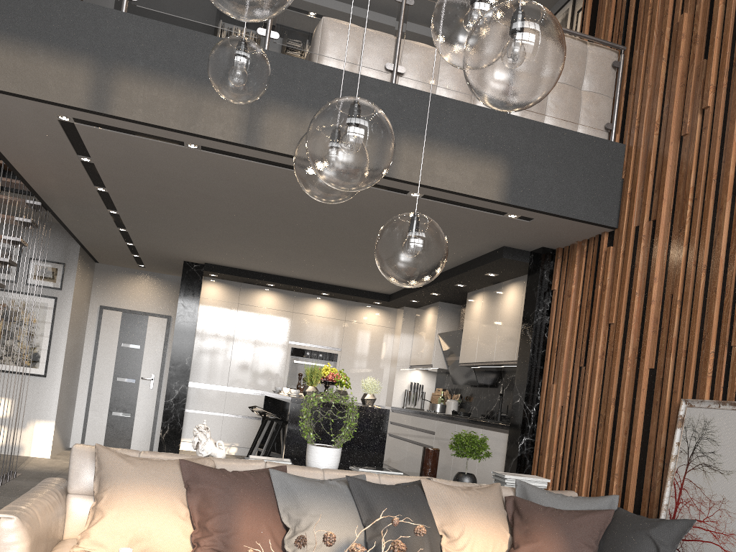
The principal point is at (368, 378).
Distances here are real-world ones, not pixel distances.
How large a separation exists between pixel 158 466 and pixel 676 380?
293 cm

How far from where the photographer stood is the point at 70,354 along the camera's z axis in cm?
807

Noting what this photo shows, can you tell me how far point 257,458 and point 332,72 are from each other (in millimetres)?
2425

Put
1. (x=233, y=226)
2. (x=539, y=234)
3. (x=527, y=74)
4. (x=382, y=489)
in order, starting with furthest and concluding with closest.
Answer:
(x=233, y=226) > (x=539, y=234) > (x=382, y=489) > (x=527, y=74)

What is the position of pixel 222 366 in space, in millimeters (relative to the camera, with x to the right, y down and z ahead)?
(-1935, -162, 8364)

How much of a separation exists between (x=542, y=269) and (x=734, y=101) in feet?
6.16

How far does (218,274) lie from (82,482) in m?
5.30

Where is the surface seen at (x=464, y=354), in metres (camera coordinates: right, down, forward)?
(1.07, -0.26, 6.94)

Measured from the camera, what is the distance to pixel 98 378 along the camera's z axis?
8946mm

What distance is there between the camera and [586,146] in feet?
14.4

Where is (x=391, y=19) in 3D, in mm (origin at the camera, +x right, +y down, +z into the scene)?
(152, -2340, 4095)

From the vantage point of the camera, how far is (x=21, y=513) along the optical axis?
2.47 metres

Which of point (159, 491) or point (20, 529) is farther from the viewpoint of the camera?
point (159, 491)

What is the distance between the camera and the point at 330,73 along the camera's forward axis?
12.8ft

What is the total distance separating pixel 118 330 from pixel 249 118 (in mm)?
6027

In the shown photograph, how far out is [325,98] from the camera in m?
3.90

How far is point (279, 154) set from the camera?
387 cm

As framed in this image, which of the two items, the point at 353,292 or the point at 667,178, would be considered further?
the point at 353,292

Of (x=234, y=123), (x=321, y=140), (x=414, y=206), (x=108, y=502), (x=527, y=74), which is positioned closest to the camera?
(x=527, y=74)

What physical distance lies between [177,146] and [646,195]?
10.0ft

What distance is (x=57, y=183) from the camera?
514 centimetres

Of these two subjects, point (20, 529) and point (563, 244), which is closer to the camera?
point (20, 529)

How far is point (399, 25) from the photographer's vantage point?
410 cm
